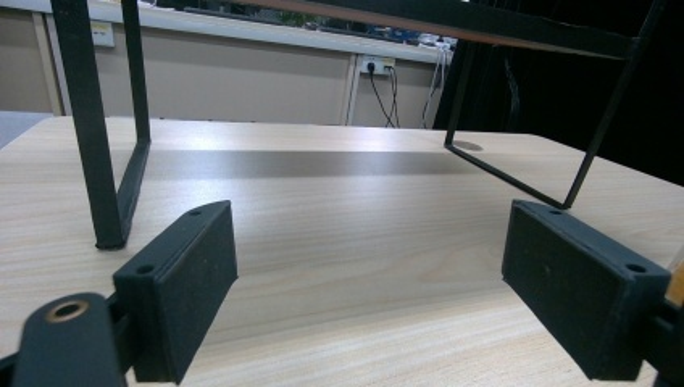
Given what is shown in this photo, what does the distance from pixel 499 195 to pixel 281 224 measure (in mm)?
240

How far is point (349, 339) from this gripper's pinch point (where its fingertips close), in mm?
80

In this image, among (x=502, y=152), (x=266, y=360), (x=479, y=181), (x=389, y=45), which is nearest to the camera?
(x=266, y=360)

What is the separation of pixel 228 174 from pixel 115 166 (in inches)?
3.82

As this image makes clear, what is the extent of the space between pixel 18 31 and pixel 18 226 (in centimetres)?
131.4

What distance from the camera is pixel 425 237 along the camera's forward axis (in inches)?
10.45

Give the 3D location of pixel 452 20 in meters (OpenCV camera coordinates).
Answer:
(0.070, -0.111, 0.222)

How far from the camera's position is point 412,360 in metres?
0.158

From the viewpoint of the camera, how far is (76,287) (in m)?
0.171

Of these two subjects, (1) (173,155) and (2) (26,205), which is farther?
(1) (173,155)

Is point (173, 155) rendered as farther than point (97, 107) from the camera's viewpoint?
Yes

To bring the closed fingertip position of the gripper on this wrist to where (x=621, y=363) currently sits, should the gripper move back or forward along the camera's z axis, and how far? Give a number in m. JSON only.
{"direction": "back", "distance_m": 0.048}

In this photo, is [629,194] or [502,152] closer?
[629,194]

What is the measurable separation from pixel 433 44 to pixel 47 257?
1.867 metres

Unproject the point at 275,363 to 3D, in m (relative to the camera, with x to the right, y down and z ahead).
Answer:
(-0.028, 0.072, 0.148)

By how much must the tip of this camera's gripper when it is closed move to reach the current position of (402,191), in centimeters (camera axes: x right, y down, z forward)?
(5.0, -1.0, 23.3)

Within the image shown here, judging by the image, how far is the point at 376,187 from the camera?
0.346 metres

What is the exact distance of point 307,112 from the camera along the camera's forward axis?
155.0cm

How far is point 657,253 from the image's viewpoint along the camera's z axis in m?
0.290

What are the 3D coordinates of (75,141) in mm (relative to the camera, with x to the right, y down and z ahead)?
(-273, -54, 355)

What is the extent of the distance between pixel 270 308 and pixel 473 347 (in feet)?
0.335

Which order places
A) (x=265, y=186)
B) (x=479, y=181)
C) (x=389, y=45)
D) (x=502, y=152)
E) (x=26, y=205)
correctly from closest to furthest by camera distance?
1. (x=26, y=205)
2. (x=265, y=186)
3. (x=479, y=181)
4. (x=502, y=152)
5. (x=389, y=45)

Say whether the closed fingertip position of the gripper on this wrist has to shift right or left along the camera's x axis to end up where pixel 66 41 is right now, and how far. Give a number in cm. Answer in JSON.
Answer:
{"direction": "left", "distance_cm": 12.8}

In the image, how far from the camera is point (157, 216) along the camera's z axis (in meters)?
0.243

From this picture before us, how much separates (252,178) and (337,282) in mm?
164

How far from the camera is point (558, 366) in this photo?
0.164 m

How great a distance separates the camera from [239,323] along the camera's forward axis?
165 millimetres
